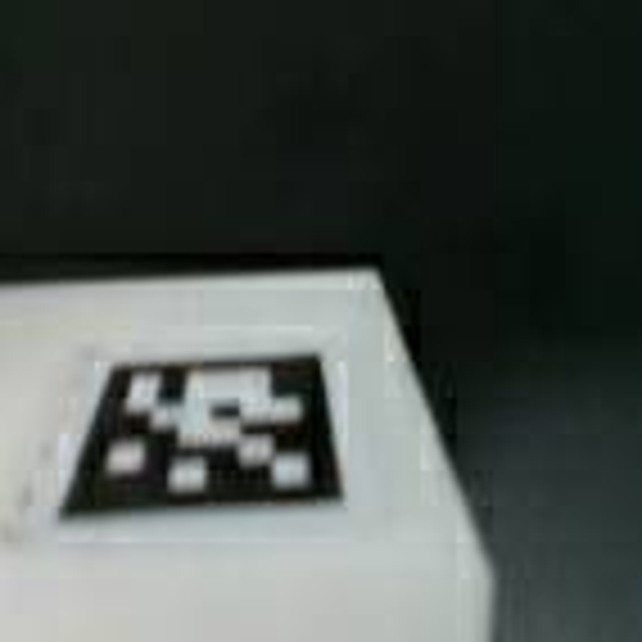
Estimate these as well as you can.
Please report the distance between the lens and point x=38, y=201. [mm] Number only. 85
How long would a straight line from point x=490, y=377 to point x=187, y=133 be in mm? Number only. 41
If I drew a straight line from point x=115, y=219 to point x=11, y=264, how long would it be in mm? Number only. 13
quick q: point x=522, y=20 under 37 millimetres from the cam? No.
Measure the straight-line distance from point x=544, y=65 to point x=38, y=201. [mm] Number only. 61
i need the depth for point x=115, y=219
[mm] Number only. 86
